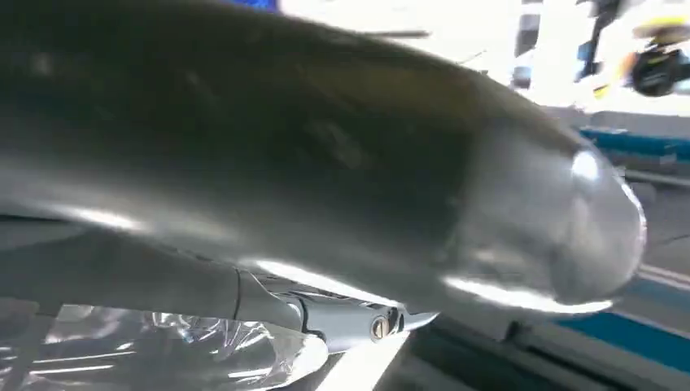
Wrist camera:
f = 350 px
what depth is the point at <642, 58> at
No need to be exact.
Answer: Roughly 1.4 metres.
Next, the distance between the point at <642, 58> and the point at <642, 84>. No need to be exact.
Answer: Roughly 0.1 metres.
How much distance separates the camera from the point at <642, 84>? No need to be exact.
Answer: Roughly 1.5 metres.
